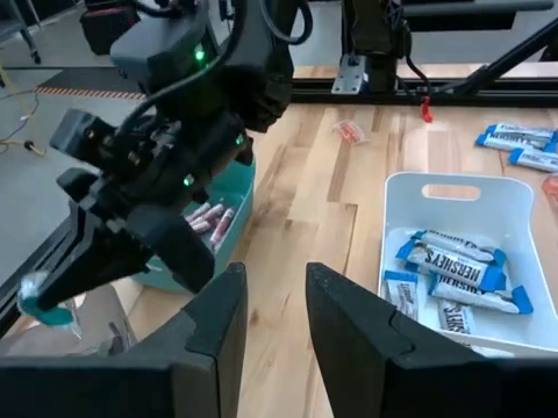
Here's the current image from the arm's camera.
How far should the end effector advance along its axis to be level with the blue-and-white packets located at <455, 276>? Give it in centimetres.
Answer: 23.4 centimeters
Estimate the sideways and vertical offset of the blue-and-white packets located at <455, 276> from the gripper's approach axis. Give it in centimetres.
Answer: right: 20.1 centimeters, down: 13.3 centimeters
